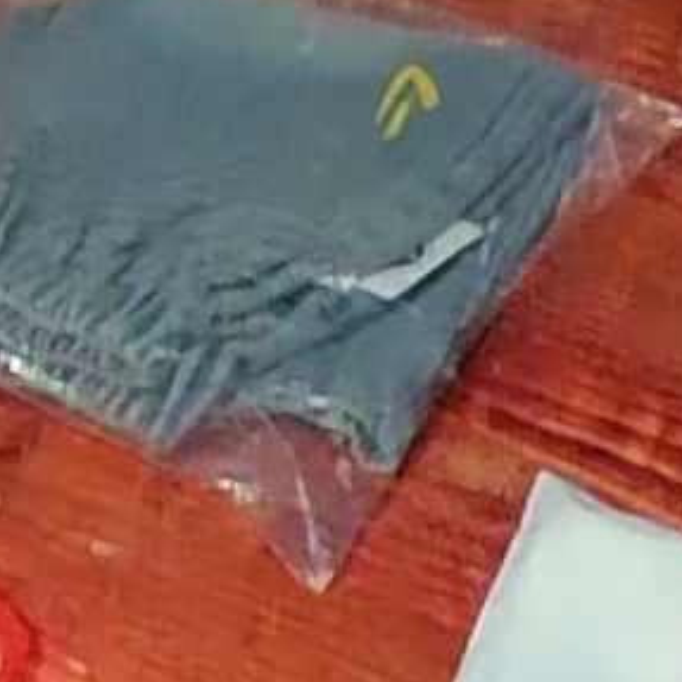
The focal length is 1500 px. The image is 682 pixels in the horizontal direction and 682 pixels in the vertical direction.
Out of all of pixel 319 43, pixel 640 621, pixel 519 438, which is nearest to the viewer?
pixel 640 621

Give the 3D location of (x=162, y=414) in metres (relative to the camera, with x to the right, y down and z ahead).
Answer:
(-0.064, 0.026, 0.539)

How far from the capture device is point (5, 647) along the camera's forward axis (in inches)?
19.31

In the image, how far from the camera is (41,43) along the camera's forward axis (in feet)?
2.304

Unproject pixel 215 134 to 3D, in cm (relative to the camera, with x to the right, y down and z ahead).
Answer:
(-5.3, -8.7, 63.0)

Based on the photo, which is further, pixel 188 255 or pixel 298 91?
pixel 298 91

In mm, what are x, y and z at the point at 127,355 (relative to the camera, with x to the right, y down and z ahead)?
(-76, 5, 536)

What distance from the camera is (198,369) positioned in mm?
536

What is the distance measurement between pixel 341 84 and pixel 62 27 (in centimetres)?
14.3

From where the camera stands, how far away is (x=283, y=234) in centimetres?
56.7

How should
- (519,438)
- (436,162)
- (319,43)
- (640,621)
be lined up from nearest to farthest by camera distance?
(640,621) < (519,438) < (436,162) < (319,43)

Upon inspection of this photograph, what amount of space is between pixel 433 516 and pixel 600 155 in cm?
19.1

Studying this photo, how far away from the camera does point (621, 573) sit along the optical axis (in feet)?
1.639

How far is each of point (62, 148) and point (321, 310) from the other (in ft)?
0.457

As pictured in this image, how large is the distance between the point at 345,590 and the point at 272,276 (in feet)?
0.387

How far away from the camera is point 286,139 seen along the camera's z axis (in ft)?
2.038

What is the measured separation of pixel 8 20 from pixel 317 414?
0.984 ft

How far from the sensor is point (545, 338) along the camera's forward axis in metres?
0.586

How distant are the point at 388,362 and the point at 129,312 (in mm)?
96

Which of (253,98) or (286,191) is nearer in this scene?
(286,191)

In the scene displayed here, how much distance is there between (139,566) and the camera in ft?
1.745

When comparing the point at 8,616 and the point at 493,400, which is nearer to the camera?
the point at 8,616

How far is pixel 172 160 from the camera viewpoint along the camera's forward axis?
612 mm
